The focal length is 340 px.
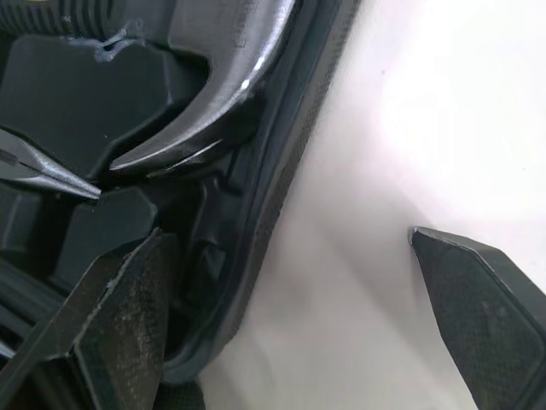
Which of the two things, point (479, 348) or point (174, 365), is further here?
point (174, 365)

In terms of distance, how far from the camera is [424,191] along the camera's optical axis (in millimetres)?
98

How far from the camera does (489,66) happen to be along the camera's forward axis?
9.4cm

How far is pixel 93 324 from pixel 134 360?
0.59 inches

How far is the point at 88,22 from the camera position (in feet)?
0.348

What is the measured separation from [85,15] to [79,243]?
73mm

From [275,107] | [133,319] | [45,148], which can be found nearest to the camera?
[133,319]

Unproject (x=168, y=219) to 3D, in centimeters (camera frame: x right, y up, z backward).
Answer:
(-3.0, -0.4, -9.7)

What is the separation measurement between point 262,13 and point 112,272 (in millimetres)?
74

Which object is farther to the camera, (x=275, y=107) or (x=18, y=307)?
(x=18, y=307)

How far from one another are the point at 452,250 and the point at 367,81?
57 millimetres

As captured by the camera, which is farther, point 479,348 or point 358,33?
point 358,33

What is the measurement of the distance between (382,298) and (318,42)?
7.3 centimetres

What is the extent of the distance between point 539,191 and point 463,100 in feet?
0.106

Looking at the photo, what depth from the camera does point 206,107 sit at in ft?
0.283

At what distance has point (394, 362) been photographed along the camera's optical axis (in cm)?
9.5

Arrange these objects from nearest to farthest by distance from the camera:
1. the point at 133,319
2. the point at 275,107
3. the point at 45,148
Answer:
the point at 133,319 → the point at 275,107 → the point at 45,148

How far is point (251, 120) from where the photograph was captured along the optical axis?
93 mm

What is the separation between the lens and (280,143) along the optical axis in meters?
0.088

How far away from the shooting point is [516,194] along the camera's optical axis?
0.300 feet

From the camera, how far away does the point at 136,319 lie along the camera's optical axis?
0.216 feet

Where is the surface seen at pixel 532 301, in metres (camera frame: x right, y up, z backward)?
(0.047, -0.017, -0.059)

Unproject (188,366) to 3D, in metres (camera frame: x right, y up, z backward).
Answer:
(-0.024, -0.045, -0.094)
